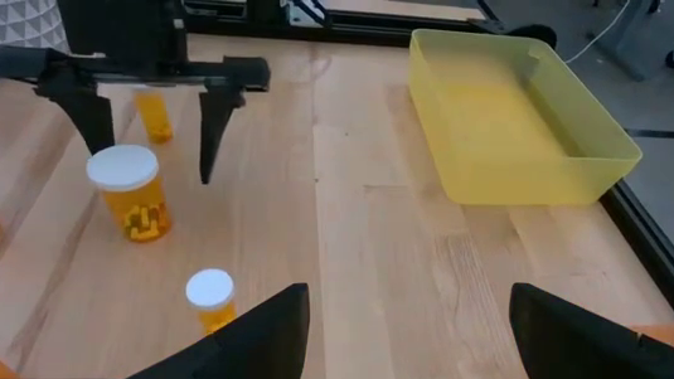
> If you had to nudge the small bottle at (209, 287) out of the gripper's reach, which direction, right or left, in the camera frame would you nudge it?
left
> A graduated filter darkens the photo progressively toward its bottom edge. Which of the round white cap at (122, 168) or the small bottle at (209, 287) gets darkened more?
the small bottle
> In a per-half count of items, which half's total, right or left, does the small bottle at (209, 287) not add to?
right
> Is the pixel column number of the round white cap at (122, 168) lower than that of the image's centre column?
yes
